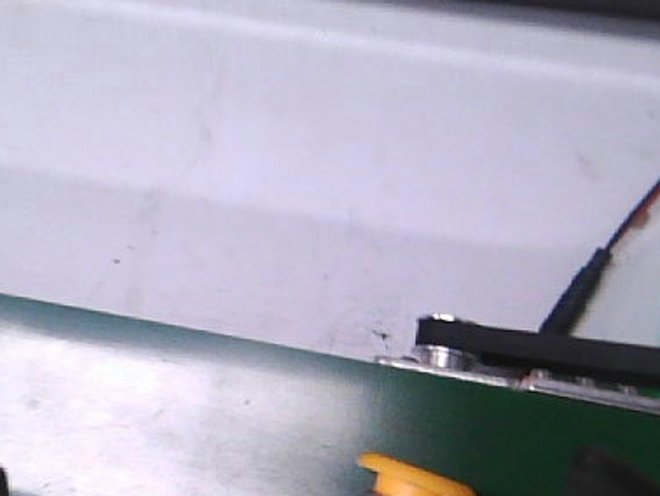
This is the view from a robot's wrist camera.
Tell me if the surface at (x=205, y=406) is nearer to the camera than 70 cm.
Yes.
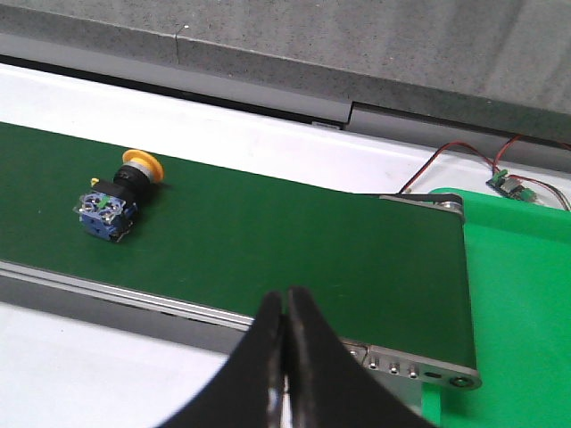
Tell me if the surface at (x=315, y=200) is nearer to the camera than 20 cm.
No.
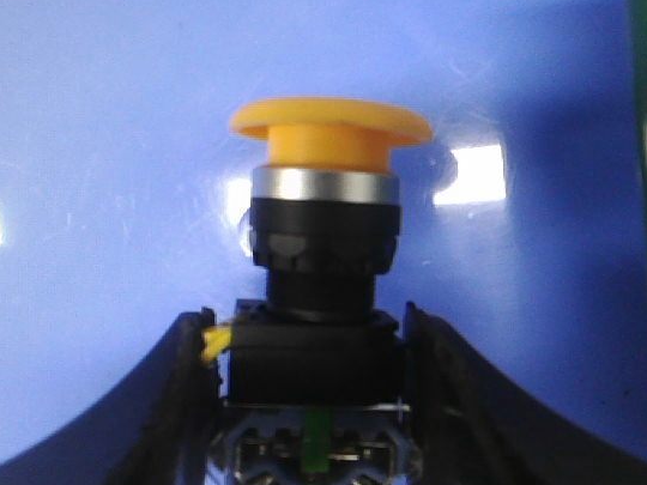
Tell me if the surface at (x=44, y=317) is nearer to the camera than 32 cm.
Yes.
